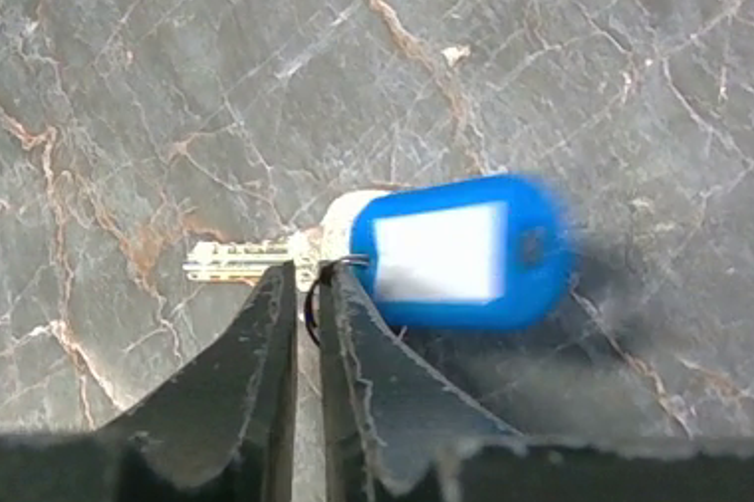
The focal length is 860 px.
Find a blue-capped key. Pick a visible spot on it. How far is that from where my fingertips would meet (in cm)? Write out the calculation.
Where the fingertips would meet: at (308, 282), depth: about 15.0 cm
Blue-capped key: at (465, 247), depth: about 12.8 cm
Ahead = object depth - fingertip depth = 12.8 - 15.0 = -2.2 cm
Right of the fingertips: about 2.4 cm
Down from the fingertips: about -0.8 cm
Distance = sqrt(ahead^2 + right^2 + down^2) = sqrt((-2.2)^2 + 2.4^2 + (-0.8)^2) = 3.4 cm
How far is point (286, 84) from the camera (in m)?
0.176
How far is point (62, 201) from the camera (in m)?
0.200
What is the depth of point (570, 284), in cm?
13.7
